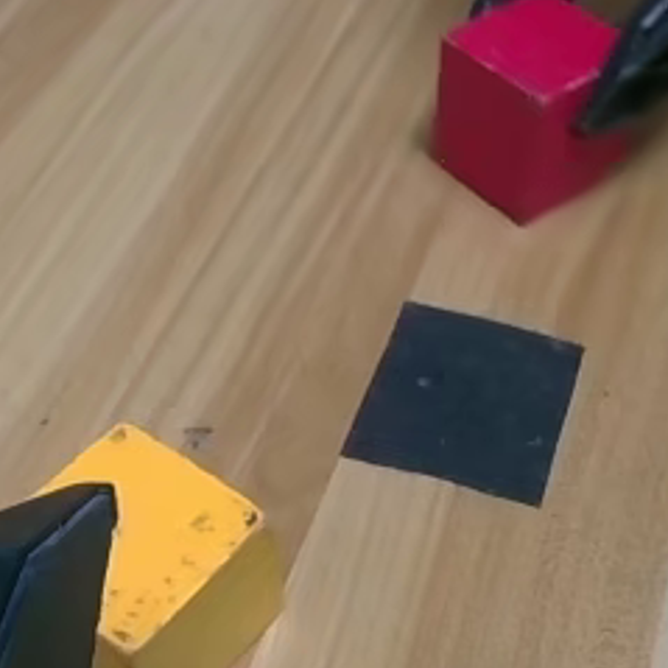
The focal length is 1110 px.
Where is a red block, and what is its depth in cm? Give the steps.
Position in the image: (515, 68)
Endpoints: (515, 0), (538, 214)
Size in the image = √((538 − 515)² + (214 − 0)²) = 215 px
Actual size ≈ 6.1 cm
Depth = focal length × actual size ÷ size in the image = 1110 × 6.1 ÷ 215 = 31.5 cm
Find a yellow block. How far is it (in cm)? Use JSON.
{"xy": [194, 585], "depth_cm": 19.9}
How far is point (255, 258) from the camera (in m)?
0.306
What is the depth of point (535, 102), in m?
0.287
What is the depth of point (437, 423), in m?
0.270
